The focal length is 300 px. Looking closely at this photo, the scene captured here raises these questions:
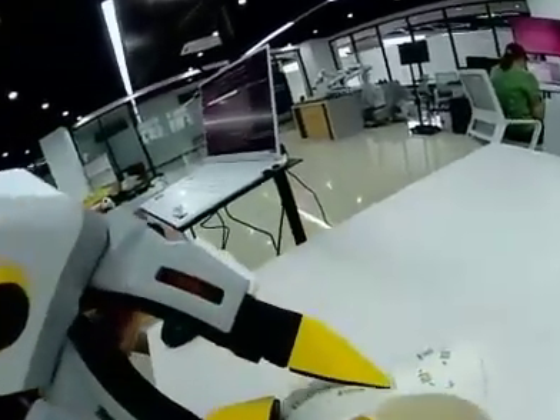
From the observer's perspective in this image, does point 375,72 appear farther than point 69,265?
Yes

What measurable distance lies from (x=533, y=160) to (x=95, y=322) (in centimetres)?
101.4

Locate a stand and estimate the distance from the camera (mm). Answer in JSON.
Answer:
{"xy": [423, 100], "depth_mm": 4309}

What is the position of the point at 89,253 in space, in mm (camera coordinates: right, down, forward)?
(-65, 13, 87)

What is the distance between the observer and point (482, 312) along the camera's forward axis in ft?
0.989

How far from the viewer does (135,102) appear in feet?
17.285

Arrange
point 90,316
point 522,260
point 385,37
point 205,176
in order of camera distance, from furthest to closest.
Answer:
point 385,37
point 205,176
point 522,260
point 90,316

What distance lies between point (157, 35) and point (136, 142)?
2307 millimetres

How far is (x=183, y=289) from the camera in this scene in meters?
0.102

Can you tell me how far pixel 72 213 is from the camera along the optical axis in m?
0.079

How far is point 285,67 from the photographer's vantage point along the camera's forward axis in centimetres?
567.3

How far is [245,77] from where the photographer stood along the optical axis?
2.006 ft

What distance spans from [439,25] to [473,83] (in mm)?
3670

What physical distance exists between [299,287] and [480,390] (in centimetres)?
31.9

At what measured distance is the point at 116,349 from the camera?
0.112 meters

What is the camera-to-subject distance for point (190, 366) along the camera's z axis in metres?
0.367

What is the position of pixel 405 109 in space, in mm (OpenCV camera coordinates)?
(2123, -1802, 4692)

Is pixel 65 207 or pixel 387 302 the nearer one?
pixel 65 207
